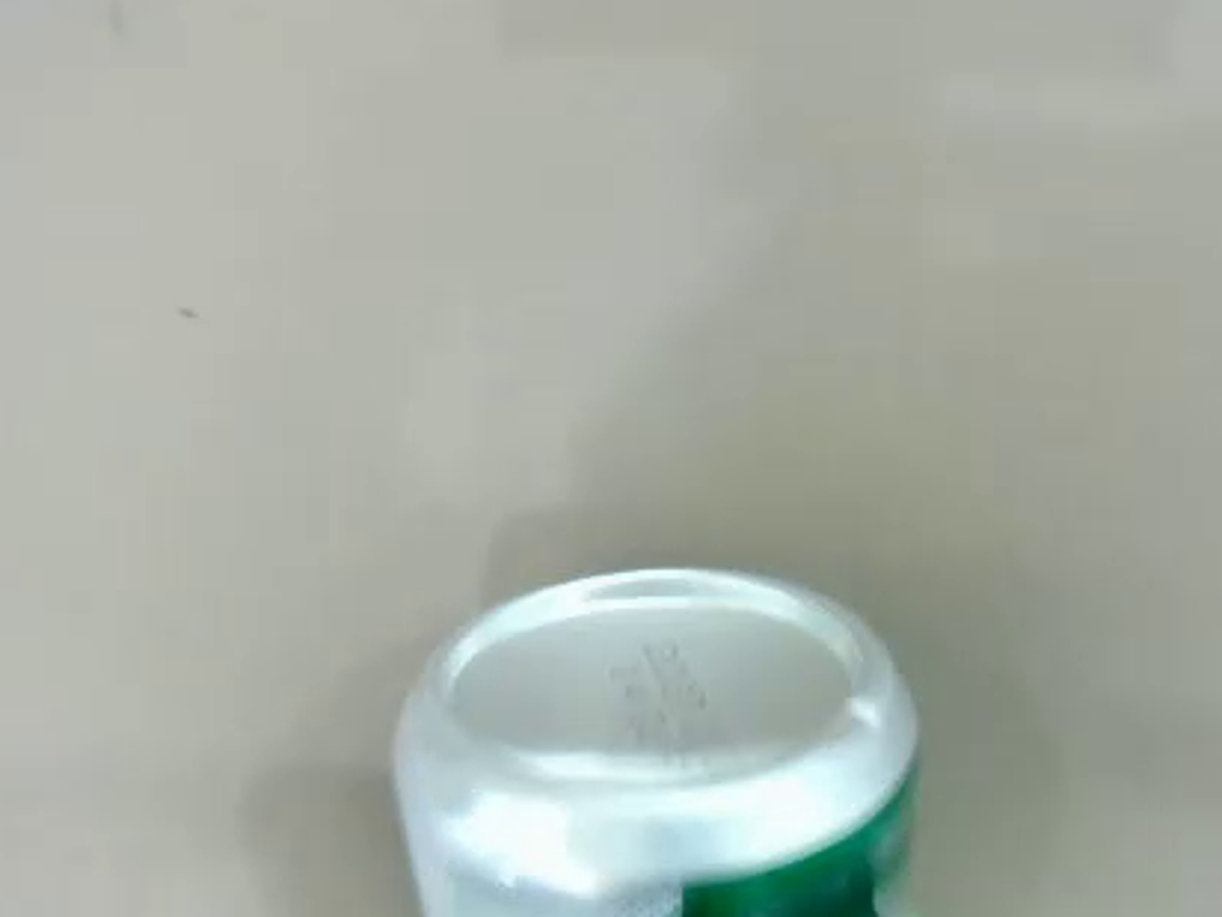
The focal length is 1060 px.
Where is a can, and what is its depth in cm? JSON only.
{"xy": [654, 767], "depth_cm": 9.4}
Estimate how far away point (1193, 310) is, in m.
0.122
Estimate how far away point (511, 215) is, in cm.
11.8
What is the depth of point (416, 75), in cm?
11.1
